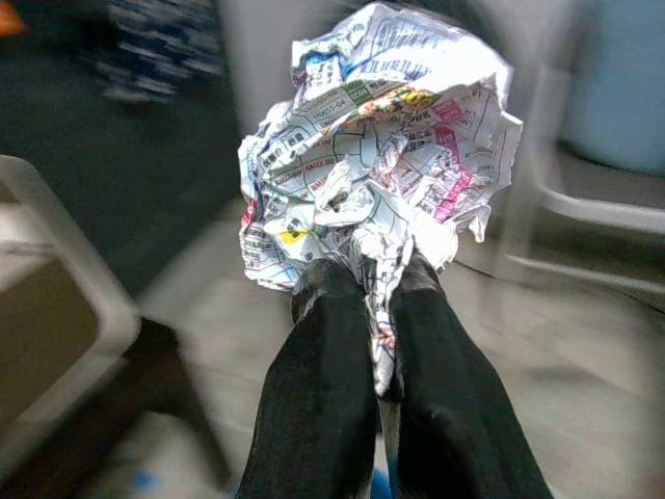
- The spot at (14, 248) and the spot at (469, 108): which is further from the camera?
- The spot at (14, 248).
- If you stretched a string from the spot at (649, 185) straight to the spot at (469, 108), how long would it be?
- 95 centimeters.
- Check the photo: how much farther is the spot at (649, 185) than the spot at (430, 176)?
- 72 centimeters.
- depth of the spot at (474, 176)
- 11 centimeters.
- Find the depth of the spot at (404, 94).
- 9 centimeters.
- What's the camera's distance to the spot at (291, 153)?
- 10 centimeters.
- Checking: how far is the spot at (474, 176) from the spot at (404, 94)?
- 3 centimeters.
